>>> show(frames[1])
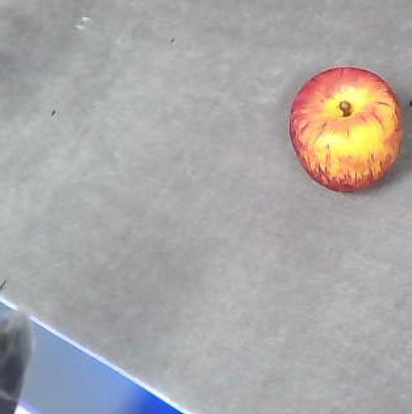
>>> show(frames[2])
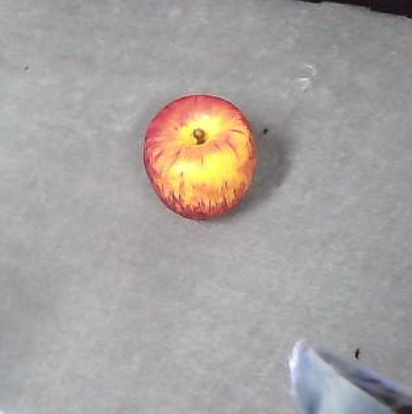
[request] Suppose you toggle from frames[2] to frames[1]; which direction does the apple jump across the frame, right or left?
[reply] Right.
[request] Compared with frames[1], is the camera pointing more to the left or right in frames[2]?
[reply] Right.
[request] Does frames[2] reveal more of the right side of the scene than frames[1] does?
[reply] Yes.
